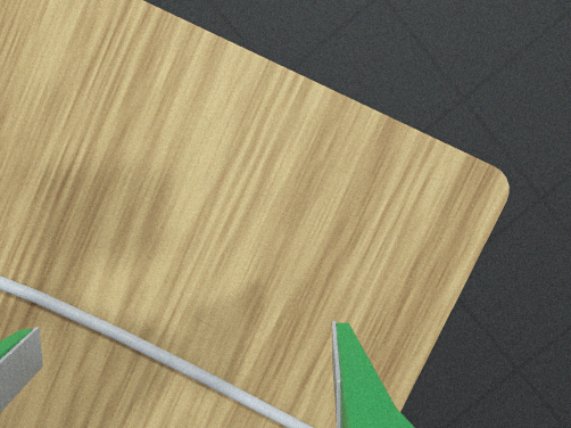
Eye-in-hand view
Input: Is the point at [207, 294] still farther away than 20 centimeters along the line the tool tip is pointing?
Output: nope
Input: distance left right from fingers to the point at [460, 289] in cm?
Output: 10.2 centimeters to the right, roughly.
Input: Determine if the end effector, advanced 6 centimeters along its pointing direction, would still be short of the point at [460, 289].
Output: yep
Input: does the gripper's pointing line pass within 5 centimeters of the point at [207, 294]
Output: yep
